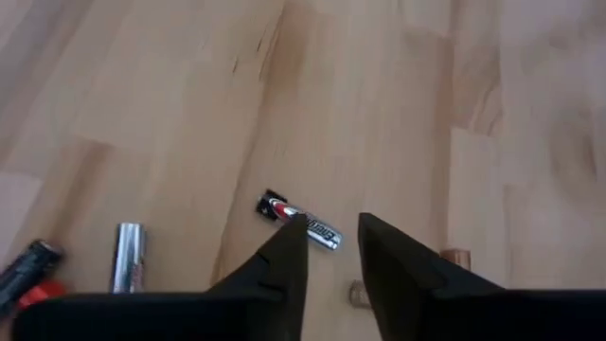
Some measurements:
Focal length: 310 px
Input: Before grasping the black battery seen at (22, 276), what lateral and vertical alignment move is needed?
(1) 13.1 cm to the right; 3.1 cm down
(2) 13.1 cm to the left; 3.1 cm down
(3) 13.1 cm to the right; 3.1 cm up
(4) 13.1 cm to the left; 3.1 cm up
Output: (2)
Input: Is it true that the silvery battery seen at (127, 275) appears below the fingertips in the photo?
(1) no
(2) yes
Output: (2)
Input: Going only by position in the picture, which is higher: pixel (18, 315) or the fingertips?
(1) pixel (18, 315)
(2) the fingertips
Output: (2)
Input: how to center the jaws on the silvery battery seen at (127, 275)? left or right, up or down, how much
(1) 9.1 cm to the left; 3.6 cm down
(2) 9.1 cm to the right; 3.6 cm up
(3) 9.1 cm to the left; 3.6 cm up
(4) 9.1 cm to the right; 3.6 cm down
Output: (1)
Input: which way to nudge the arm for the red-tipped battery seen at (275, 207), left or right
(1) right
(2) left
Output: (2)
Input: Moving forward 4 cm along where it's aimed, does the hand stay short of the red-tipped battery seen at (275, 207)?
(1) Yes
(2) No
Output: (1)
